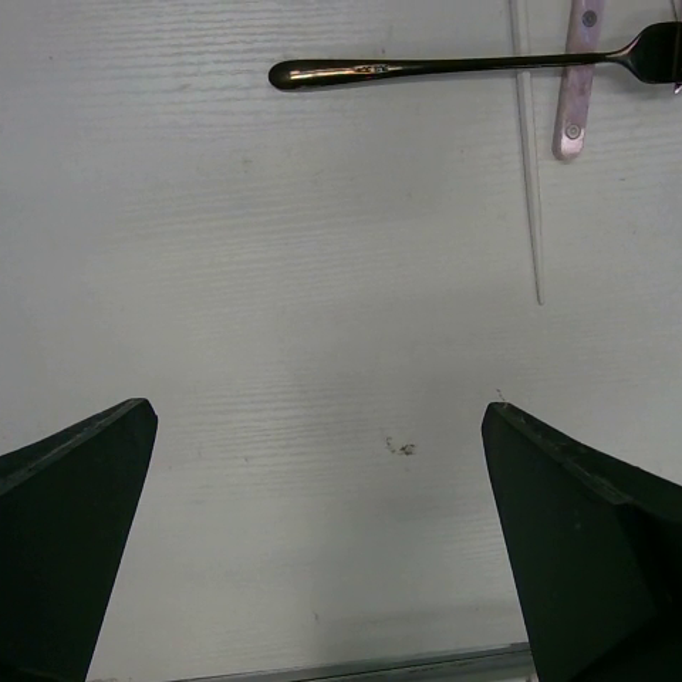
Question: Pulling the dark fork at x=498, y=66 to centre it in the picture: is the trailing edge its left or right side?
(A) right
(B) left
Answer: A

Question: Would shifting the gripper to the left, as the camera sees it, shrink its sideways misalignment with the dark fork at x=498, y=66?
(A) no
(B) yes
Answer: A

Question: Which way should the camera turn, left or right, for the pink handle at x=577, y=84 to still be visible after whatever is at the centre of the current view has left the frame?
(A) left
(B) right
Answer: B

